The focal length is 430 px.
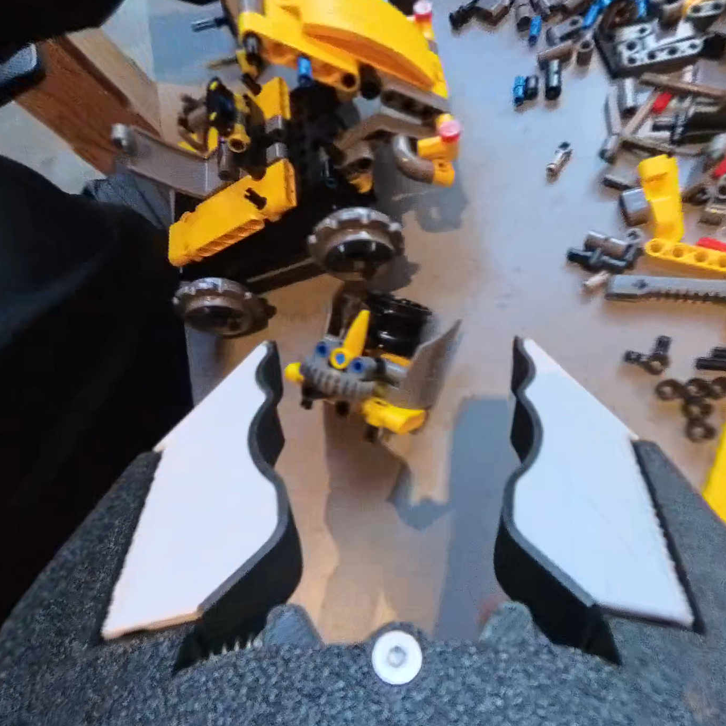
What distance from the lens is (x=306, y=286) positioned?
22.9 cm

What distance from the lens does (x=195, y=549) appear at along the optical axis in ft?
0.229

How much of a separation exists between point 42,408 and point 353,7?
0.758 ft

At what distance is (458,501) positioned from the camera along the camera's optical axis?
169 mm

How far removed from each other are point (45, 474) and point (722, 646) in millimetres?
285

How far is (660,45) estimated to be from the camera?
0.190 meters

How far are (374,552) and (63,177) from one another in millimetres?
1870

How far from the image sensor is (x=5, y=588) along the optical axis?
238mm

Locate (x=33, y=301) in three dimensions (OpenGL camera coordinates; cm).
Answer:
(-16.5, 3.0, -23.5)

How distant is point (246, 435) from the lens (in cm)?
9.4

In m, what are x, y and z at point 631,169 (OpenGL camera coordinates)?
(0.119, 0.084, -0.181)

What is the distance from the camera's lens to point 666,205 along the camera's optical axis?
0.165 metres

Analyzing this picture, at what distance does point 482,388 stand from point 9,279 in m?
0.237

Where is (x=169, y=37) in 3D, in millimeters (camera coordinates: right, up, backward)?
(-138, 237, -341)

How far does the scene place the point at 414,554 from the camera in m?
0.169

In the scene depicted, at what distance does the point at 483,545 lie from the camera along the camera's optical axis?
0.160 meters
